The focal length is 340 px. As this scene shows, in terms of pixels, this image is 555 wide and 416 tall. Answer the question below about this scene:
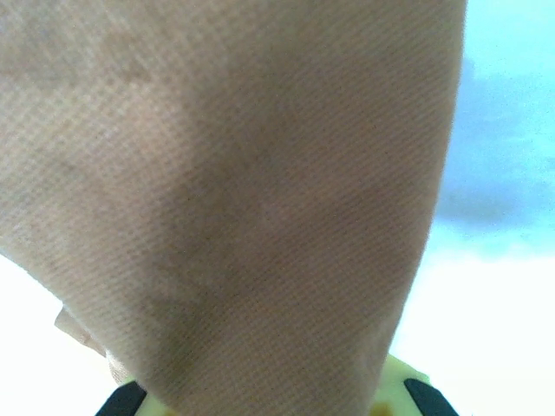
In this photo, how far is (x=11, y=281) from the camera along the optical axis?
301 millimetres

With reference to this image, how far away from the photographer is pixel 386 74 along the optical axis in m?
0.059

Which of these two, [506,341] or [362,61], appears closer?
[362,61]

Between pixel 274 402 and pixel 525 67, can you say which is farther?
pixel 525 67

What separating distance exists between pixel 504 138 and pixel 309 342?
0.099 meters

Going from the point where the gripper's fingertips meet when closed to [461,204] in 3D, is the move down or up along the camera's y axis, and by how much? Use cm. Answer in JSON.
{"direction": "up", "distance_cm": 3.8}

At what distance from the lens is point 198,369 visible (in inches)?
2.36

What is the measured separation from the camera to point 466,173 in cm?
11.9

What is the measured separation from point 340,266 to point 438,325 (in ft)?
0.303

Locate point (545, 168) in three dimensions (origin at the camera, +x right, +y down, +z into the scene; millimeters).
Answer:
(86, -14, 108)

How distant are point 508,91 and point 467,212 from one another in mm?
42

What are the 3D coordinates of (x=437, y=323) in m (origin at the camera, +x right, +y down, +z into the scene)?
(0.062, 0.044, 0.132)

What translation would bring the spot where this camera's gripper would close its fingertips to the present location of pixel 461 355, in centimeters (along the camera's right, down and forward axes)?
(7.0, 2.0, 3.6)

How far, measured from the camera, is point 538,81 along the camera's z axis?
0.345 feet

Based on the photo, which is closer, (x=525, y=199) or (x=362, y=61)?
(x=362, y=61)

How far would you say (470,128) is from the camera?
0.116 m

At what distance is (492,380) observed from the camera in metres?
0.125

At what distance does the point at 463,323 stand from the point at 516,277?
2.5 centimetres

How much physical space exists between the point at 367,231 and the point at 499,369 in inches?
4.08

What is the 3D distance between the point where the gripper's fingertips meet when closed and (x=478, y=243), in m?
0.080

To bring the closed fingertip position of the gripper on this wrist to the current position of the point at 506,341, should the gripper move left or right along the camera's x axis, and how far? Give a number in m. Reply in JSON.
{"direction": "right", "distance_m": 0.081}

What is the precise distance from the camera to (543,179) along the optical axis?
0.108m

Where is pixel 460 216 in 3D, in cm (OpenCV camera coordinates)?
(6.6, 0.2, 12.2)

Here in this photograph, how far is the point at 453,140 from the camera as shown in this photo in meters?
0.119
